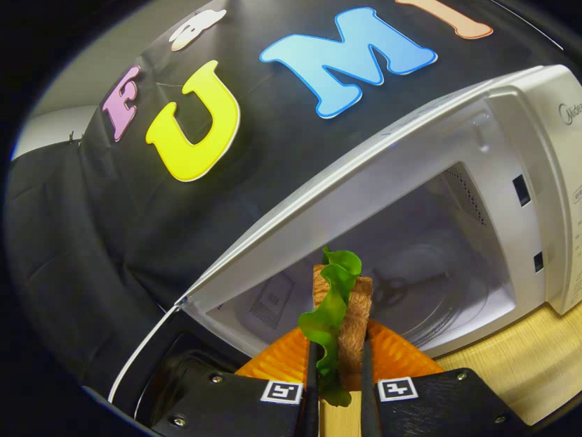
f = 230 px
[INFO] distant one of the spot at pixel [187, 164], the spot at pixel [406, 102]: The spot at pixel [187, 164]
[INFO] distant one of the spot at pixel [240, 93], the spot at pixel [359, 312]: The spot at pixel [240, 93]
[INFO] distant one of the spot at pixel [300, 388], the spot at pixel [342, 366]: The spot at pixel [342, 366]
[INFO] measured depth of the spot at pixel [335, 319]: 4.3in
